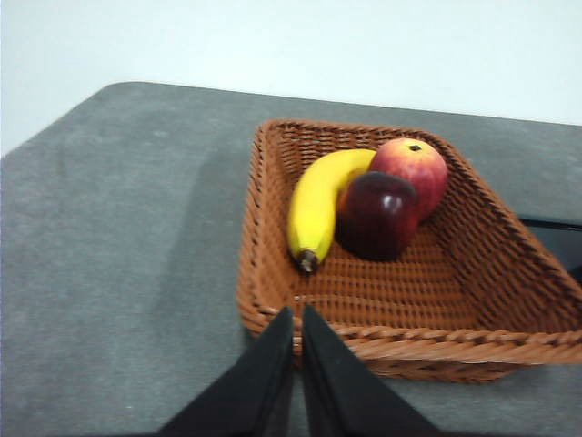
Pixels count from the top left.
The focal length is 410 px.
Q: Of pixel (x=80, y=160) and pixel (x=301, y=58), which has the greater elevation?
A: pixel (x=301, y=58)
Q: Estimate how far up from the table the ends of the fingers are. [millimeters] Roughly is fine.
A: 115mm
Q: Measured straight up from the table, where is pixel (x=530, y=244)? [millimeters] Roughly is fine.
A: 63mm
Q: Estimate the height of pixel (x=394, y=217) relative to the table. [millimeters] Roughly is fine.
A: 53mm
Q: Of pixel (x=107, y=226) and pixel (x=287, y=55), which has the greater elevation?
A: pixel (x=287, y=55)
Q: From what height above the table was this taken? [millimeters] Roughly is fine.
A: 206mm
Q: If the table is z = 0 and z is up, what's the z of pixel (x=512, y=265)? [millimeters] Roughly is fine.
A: 46mm
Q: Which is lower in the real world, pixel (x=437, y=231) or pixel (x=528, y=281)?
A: pixel (x=437, y=231)
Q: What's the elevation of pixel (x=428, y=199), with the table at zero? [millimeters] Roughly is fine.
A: 47mm
